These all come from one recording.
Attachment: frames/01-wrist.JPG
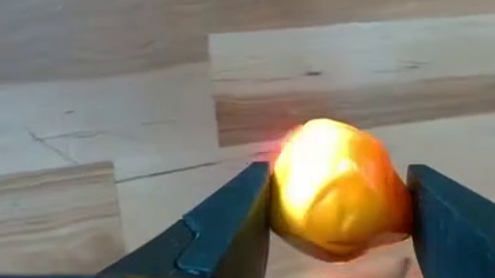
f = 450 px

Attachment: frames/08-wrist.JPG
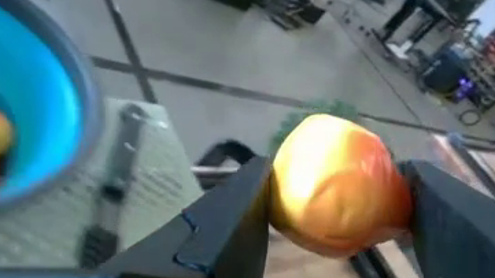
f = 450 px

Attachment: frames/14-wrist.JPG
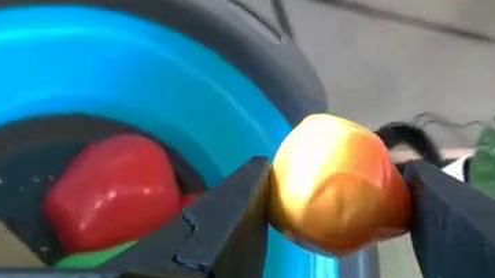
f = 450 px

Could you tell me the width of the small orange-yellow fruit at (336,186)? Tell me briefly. Probably around 2.9 cm.
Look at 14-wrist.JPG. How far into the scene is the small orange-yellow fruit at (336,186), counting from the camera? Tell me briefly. 8.5 cm from the camera.
